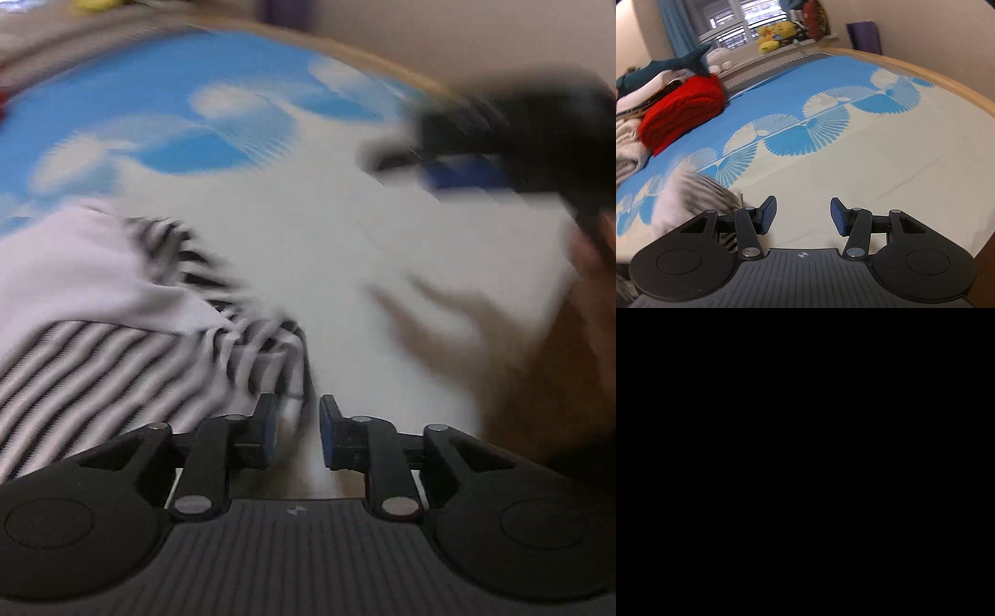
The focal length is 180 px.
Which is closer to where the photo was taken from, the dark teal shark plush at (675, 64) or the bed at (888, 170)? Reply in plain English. The dark teal shark plush at (675, 64) and the bed at (888, 170) differ in depth, and the closer of them is the bed.
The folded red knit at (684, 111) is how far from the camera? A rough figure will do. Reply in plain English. The folded red knit at (684, 111) has a depth from the camera of 0.72 metres.
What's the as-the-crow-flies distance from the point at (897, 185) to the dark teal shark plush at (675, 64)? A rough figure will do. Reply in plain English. The Euclidean distance from the point at (897, 185) to the dark teal shark plush at (675, 64) measures 1.18 metres.
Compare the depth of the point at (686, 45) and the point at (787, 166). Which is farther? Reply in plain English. Comparing the point at (787, 166) and the point at (686, 45), the more distant object is the point at (686, 45).
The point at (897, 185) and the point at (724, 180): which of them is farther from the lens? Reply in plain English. Between the point at (897, 185) and the point at (724, 180), the more distant from the lens is the point at (724, 180).
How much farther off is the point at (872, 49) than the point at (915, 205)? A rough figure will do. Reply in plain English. The distance from the camera to the point at (872, 49) minus the distance to the point at (915, 205) comes out to 0.73 metres.
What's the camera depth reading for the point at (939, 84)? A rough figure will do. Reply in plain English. In camera coordinates, the point at (939, 84) has a depth of 0.44 metres.
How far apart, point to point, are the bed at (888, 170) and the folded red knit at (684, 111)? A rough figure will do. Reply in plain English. Measured in 3D, the distance from the bed at (888, 170) to the folded red knit at (684, 111) is 0.91 metres.
